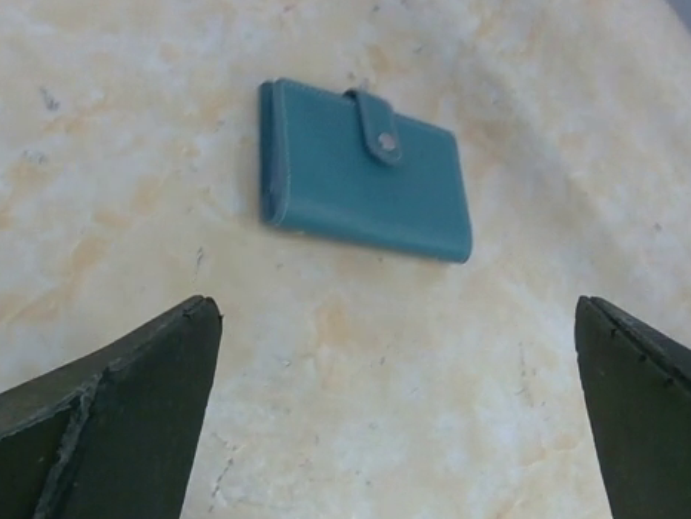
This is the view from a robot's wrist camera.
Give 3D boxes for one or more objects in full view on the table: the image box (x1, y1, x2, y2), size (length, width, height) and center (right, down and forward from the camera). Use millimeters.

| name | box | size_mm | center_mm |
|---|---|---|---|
| teal leather wallet | [259, 79, 472, 262] | [105, 75, 23] | [10, -40, 300] |

